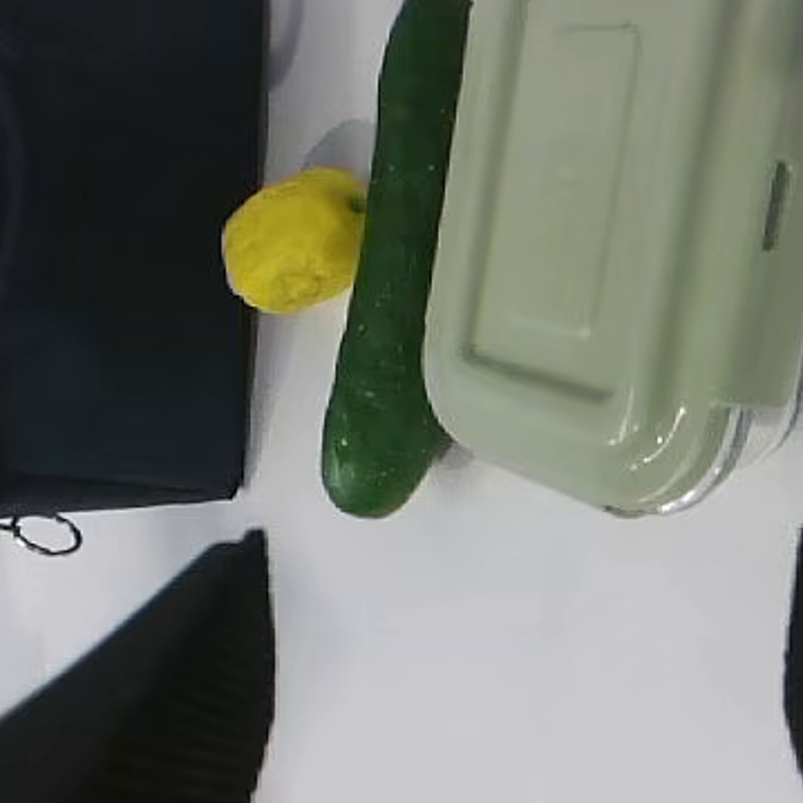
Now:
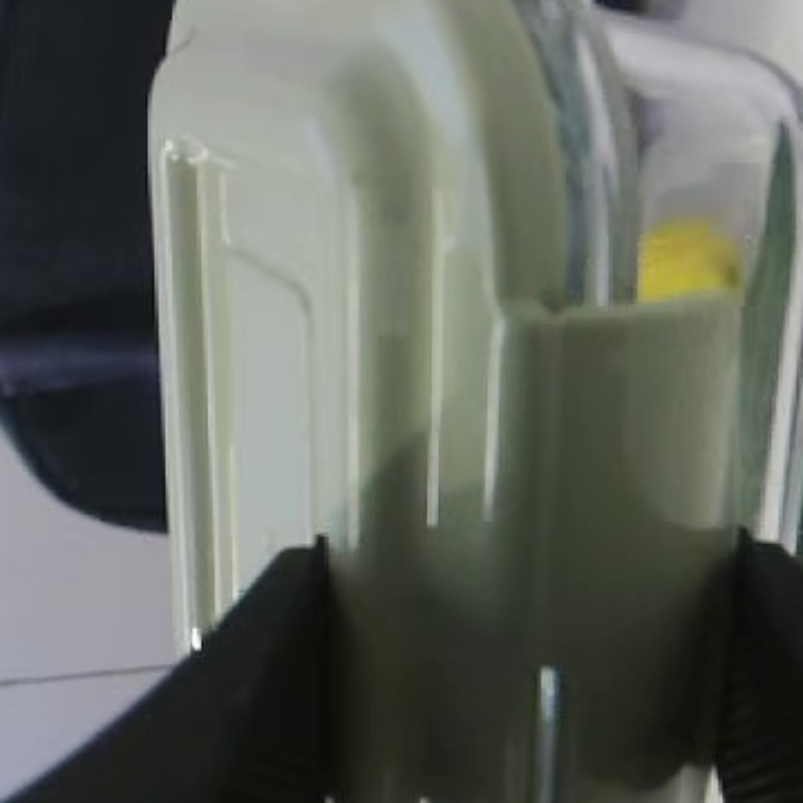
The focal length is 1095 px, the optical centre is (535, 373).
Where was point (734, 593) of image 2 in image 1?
on the gripper
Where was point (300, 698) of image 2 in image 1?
on the gripper
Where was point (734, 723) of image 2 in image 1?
on the gripper
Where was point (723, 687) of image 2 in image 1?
on the gripper
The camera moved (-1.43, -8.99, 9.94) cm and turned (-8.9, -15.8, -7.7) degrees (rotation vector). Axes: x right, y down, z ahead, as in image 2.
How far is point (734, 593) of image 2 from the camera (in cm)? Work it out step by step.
In image 1: it moves with the camera, so can't triangulate
Estimated depth ≈ 10.4 cm
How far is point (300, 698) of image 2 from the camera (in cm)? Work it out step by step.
In image 1: it moves with the camera, so can't triangulate
Estimated depth ≈ 9.3 cm
